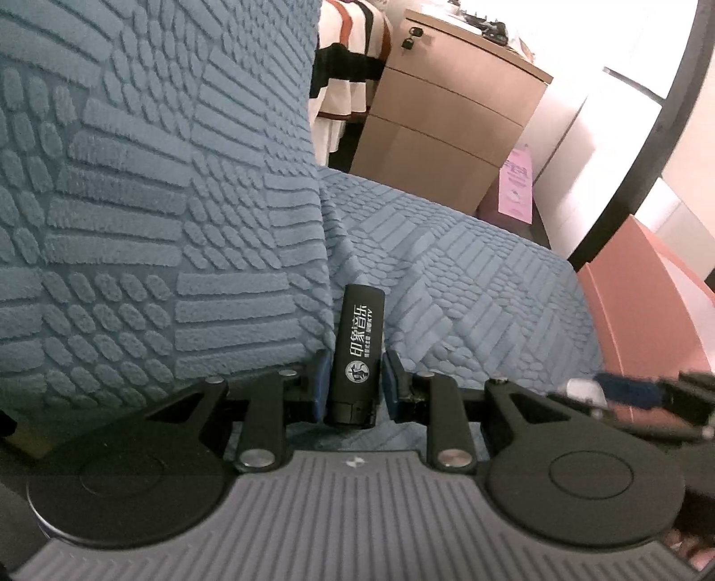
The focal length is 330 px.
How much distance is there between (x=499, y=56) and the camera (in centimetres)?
64.6

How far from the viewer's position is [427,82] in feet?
2.46

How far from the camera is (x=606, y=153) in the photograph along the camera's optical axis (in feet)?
2.72

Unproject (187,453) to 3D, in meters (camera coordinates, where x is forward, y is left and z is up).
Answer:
(0.056, 0.035, -0.036)

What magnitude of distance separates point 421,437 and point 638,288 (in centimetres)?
27.6

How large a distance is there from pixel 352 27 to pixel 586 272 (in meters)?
0.63

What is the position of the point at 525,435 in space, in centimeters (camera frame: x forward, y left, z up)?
(6.3, -3.8, -3.5)

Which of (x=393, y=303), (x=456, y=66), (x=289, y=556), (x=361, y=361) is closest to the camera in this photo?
(x=289, y=556)

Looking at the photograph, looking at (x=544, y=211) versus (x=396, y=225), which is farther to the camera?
(x=544, y=211)

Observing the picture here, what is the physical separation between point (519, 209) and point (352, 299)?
1122 mm

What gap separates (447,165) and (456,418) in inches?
37.50

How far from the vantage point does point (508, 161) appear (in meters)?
1.11

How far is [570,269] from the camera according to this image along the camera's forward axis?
0.37 m

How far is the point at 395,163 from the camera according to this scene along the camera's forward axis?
0.95 m

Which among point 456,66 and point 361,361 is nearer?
point 361,361

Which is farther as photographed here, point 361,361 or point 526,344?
point 526,344

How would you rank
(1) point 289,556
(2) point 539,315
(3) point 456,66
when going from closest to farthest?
(1) point 289,556 → (2) point 539,315 → (3) point 456,66

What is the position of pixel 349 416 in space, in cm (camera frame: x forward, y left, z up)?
(13.1, 0.3, -5.6)

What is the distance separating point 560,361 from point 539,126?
1.24 meters

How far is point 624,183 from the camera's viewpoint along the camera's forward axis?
0.31 metres

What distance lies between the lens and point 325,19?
0.42 meters

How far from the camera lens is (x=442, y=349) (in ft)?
0.81

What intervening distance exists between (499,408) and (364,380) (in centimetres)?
7.4
